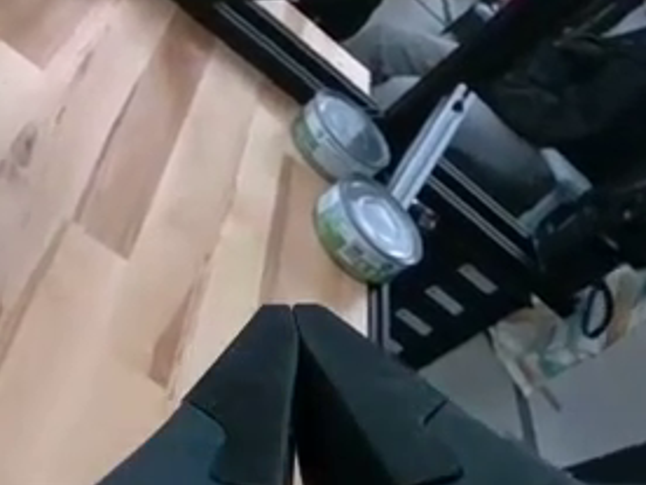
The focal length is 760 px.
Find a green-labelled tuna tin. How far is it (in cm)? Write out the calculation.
Location: (368, 230)
Endpoints: (332, 186), (397, 272)
Size in the image = sqrt((397 - 332)**2 + (272 - 186)**2) = 108 px
Actual size ~ 8.2 cm
Depth = focal length * actual size / size in the image = 760 * 8.2 / 108 = 57.7 cm
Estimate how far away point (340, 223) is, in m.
0.57
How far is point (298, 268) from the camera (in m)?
0.54
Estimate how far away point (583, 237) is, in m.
0.77
